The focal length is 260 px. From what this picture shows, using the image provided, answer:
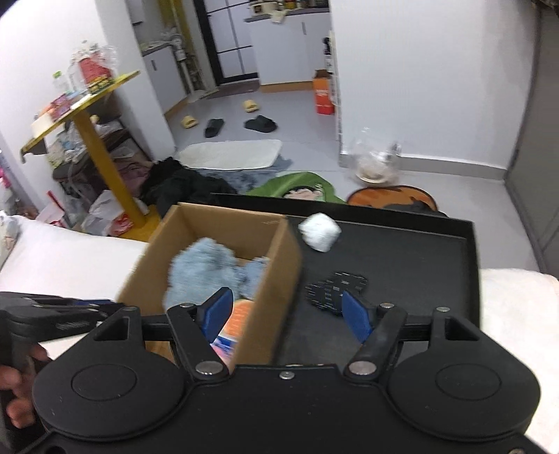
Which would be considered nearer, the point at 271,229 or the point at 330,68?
the point at 271,229

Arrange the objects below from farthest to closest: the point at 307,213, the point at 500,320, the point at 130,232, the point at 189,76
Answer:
the point at 189,76 → the point at 130,232 → the point at 307,213 → the point at 500,320

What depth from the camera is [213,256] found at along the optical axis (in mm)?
293

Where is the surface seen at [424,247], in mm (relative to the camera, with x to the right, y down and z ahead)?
(182, 24, 310)

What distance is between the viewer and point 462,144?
3.121 ft

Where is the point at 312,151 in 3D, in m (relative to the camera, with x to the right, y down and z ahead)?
(0.134, -0.415, 1.339)

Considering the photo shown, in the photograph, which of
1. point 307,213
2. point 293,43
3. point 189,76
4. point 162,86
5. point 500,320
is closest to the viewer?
point 500,320

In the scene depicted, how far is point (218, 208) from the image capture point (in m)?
0.289

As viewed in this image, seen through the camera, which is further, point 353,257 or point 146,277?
point 353,257

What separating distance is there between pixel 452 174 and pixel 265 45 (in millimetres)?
1772

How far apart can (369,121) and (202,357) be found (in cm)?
113.8

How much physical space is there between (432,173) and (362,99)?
1.636ft

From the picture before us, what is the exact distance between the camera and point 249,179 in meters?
1.247

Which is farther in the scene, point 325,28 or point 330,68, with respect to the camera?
point 325,28

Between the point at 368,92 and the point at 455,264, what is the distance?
2.890ft

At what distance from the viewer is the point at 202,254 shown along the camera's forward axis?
0.285 meters

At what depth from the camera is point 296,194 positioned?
1130 millimetres

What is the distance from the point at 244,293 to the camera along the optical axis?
28.6 cm

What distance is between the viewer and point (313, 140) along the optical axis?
1.420 metres

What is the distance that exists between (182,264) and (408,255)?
27.6 centimetres

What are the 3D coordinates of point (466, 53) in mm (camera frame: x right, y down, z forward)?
(699, -684, 647)

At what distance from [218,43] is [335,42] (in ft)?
7.115

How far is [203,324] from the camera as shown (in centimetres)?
9.2
